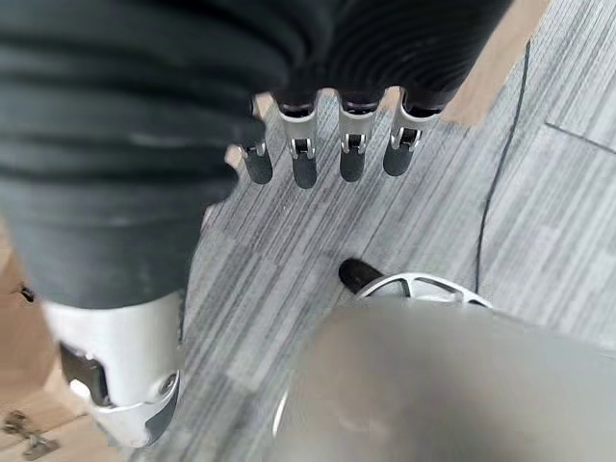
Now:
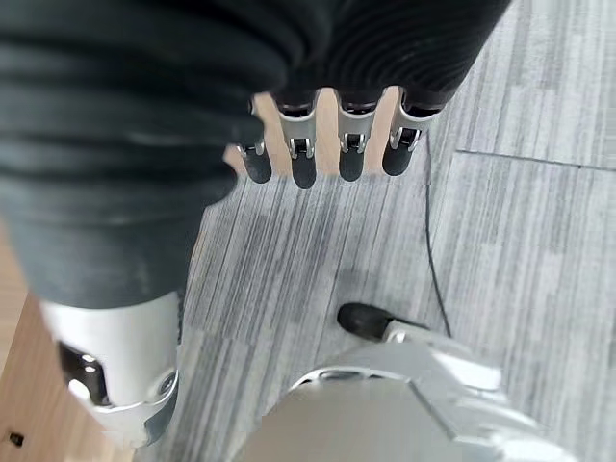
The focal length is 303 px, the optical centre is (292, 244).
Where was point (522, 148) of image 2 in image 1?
[612, 140]
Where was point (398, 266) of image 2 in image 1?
[449, 227]
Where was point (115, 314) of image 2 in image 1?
on the gripper
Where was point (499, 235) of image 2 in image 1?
[562, 221]
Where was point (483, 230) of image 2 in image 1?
[548, 212]
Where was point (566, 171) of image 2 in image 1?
out of view
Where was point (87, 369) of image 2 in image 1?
on the gripper
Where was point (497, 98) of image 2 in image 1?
[602, 80]
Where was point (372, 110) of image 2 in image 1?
on the gripper
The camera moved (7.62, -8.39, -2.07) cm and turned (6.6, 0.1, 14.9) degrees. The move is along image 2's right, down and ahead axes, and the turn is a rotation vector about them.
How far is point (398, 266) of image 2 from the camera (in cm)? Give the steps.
In image 1: (449, 227)
Lens distortion: small
With the camera's turn undone = (449, 227) rotated by (-6.6, -0.1, -14.9) degrees = (442, 222)
Parallax in x = 442 − 398 = 44 px
Pixels from centre = 442 − 292 = 150 px
Depth = (focal length × move right − pixels from centre × move ahead) ÷ parallax = (303 × 7.62 − 150 × (-2.07)) ÷ 44 = (2308.86 − (-310.5)) ÷ 44 = 2619.36 ÷ 44 = 59.5 cm
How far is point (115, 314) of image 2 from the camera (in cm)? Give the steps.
In image 1: it moves with the camera, so can't triangulate
Depth ≈ 6.2 cm
